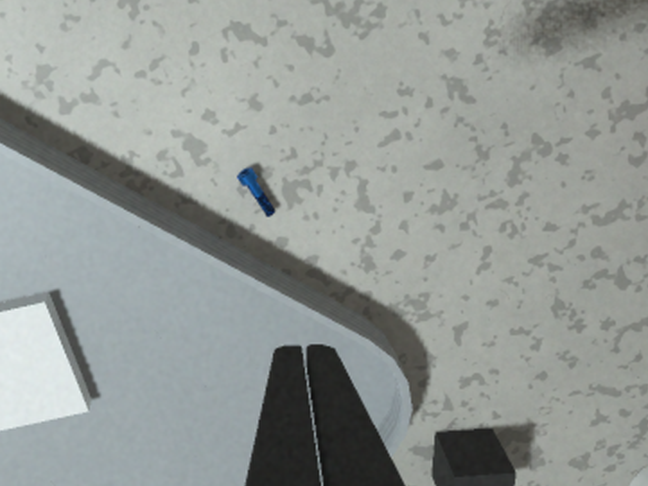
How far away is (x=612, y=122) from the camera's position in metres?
0.248

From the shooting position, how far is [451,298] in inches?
10.72

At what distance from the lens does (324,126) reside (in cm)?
23.1

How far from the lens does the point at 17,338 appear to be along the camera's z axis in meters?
0.239

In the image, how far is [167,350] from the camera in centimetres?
26.0

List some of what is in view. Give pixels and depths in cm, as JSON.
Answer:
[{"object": "bolt", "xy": [255, 190], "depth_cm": 23.3}, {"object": "tile", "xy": [2, 364], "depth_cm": 24.4}]

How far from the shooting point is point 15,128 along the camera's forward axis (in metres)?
0.212

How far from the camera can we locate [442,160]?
9.61 inches

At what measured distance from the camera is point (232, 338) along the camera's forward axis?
0.859 feet
